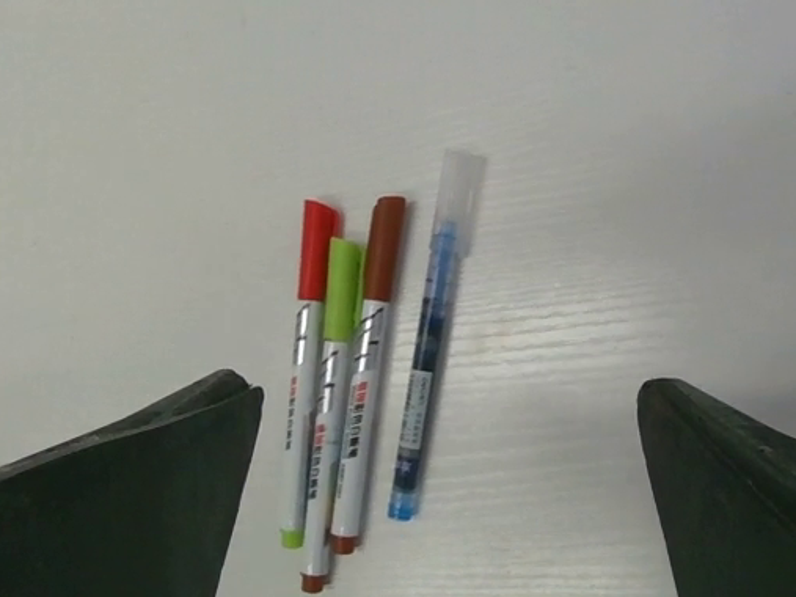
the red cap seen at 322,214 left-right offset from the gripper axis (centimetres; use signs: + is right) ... -5.3
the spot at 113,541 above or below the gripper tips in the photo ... below
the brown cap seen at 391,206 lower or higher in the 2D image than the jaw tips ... higher
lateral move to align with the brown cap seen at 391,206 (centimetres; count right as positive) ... -2.4
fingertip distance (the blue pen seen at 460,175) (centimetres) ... 13.6
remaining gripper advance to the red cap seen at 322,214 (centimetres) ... 12.5
